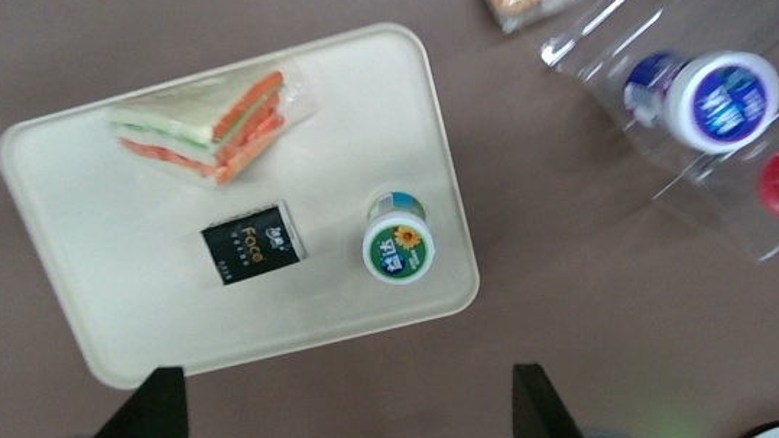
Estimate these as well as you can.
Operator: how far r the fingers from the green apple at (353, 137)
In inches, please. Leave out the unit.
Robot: green apple not found
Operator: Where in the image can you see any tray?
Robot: (65, 192)
